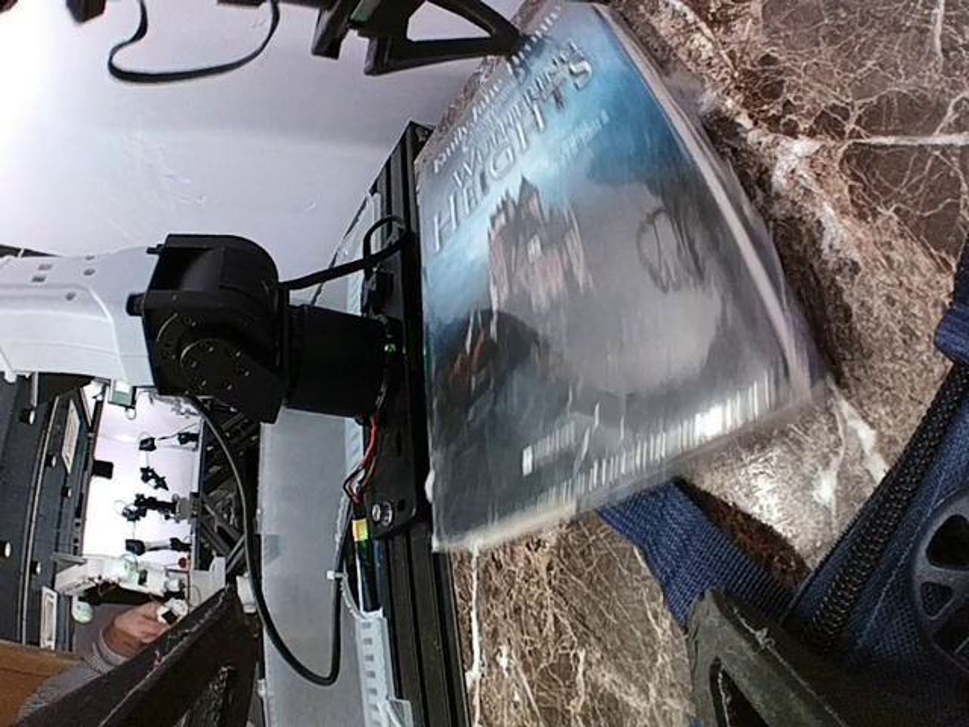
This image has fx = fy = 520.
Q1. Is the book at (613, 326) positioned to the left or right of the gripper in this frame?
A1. Right

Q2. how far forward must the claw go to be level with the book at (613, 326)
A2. 73 millimetres

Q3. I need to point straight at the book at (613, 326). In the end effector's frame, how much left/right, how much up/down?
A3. Right by 40 millimetres, up by 35 millimetres

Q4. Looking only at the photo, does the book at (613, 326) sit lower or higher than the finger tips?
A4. Higher

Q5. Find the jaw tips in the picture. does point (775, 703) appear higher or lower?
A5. Lower

